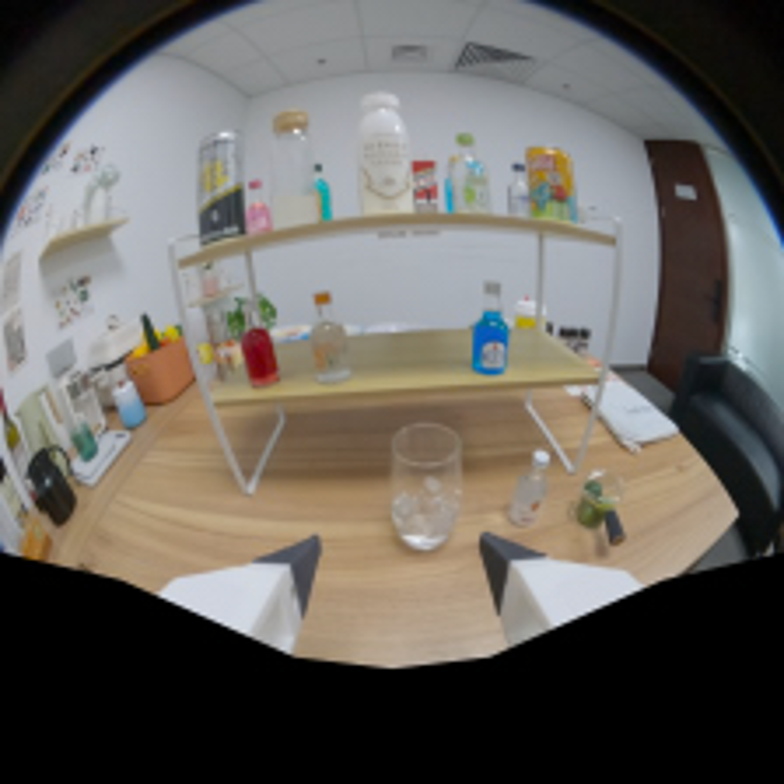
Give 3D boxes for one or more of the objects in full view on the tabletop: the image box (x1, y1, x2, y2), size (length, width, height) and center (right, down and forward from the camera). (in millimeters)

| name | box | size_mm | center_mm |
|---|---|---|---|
| clear drinking glass | [392, 424, 462, 550] | [66, 63, 135] | [34, 107, 295] |

